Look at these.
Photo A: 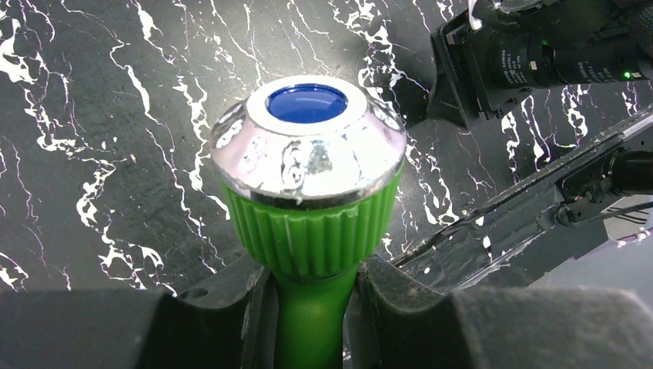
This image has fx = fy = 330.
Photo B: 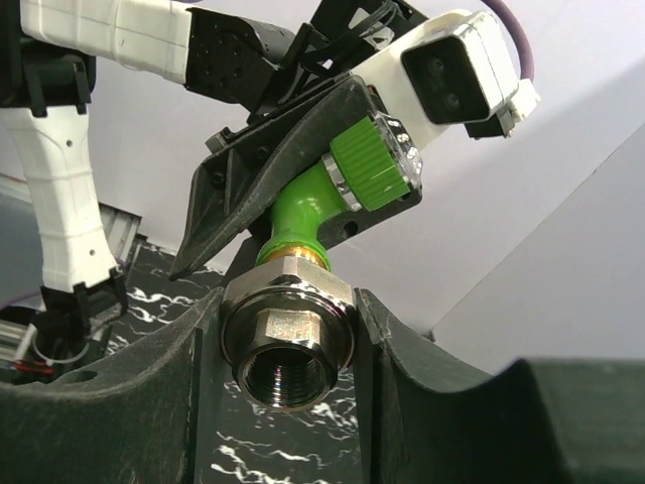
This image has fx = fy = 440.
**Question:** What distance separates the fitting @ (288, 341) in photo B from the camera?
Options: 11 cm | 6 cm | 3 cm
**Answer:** 11 cm

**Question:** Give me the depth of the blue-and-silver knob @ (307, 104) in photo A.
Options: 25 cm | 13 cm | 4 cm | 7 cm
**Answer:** 7 cm

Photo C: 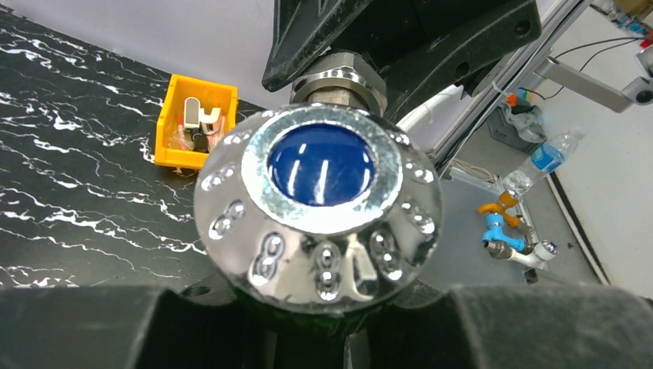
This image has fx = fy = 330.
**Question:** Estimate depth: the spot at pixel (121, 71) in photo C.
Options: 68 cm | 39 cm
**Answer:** 68 cm

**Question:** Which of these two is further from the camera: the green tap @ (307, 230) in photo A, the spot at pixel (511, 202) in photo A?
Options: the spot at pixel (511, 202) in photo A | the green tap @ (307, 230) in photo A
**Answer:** the spot at pixel (511, 202) in photo A

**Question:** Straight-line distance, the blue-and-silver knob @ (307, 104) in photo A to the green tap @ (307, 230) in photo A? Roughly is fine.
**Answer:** 3 cm

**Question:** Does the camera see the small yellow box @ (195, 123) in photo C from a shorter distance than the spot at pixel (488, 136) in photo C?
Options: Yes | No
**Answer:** Yes

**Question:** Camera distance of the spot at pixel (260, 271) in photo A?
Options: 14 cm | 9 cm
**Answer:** 9 cm

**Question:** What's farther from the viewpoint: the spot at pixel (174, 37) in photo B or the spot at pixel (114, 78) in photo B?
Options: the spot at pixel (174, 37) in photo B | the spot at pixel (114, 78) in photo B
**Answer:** the spot at pixel (114, 78) in photo B

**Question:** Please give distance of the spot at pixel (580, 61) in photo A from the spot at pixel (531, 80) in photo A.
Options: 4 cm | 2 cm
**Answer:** 4 cm

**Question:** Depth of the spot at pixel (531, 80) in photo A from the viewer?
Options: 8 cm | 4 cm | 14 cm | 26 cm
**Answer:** 26 cm

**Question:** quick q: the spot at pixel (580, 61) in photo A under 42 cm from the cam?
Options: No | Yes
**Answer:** Yes

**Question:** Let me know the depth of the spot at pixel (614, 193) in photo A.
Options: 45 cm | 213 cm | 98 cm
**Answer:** 45 cm

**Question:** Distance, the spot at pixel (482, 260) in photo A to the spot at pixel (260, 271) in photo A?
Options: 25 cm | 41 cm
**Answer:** 41 cm

